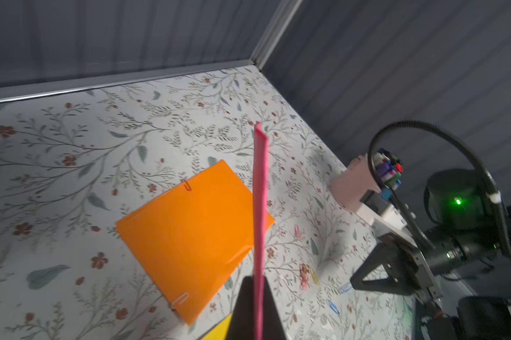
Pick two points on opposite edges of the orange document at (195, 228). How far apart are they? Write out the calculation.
Physical size ≈ 15.1 cm
Opposite edges: (168, 191), (230, 275)
Size in pixels = √((230 − 168)² + (275 − 191)²) = 104 px
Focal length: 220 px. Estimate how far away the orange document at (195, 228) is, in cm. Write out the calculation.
Distance from the camera = focal length × physical size / size in pixels = 220 × 15.1 / 104 = 31.9 cm
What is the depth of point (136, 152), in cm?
35.5
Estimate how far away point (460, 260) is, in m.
0.314
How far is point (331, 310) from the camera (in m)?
0.383
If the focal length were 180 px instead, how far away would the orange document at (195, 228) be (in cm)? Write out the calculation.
Distance from the camera = focal length × physical size / size in pixels = 180 × 15.1 / 104 = 26.1 cm
